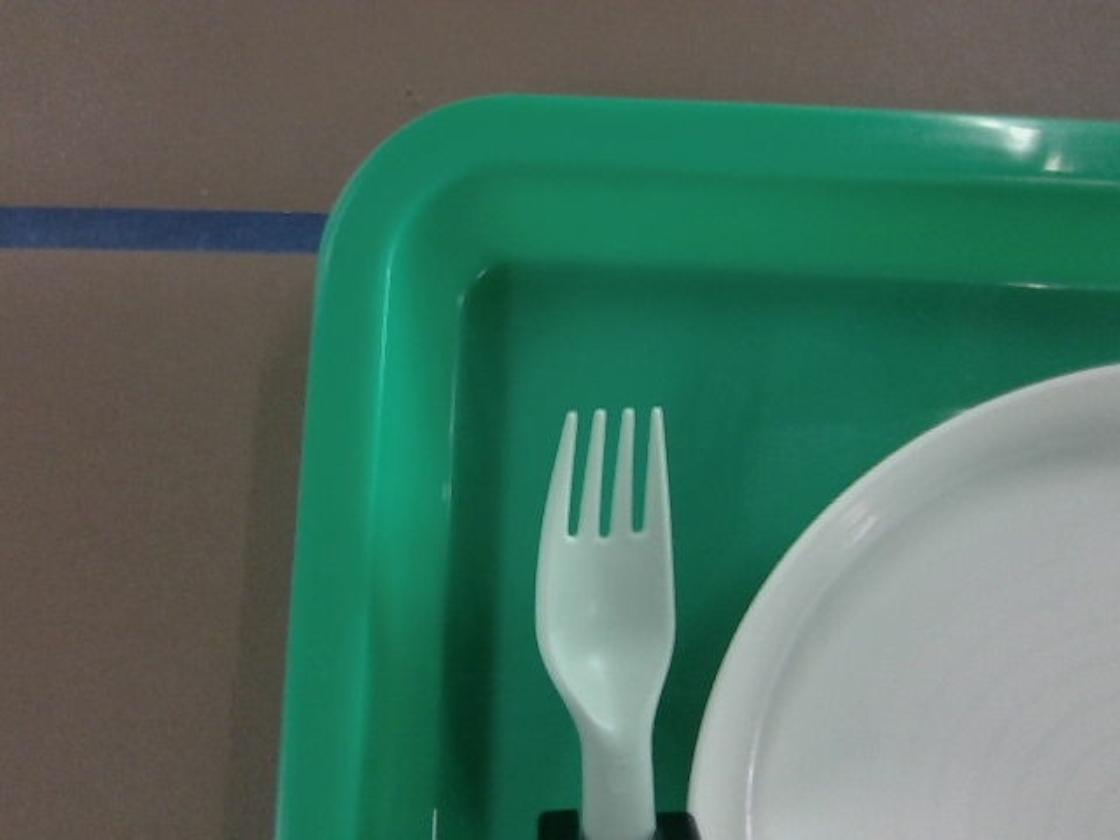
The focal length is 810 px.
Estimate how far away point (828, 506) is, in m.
0.177
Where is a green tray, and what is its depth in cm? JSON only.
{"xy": [377, 527], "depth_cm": 15.1}
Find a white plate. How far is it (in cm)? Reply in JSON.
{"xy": [945, 665], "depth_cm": 17.0}
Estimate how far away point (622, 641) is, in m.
0.143
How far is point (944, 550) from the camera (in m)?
0.171
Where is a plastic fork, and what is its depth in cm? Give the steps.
Pixel: (606, 613)
Edge pixels: (536, 623), (674, 623)
Size in pixels = 674 - 536 = 138 px
Physical size ~ 2.5 cm
Depth = focal length * physical size / size in pixels = 810 * 2.5 / 138 = 14.7 cm
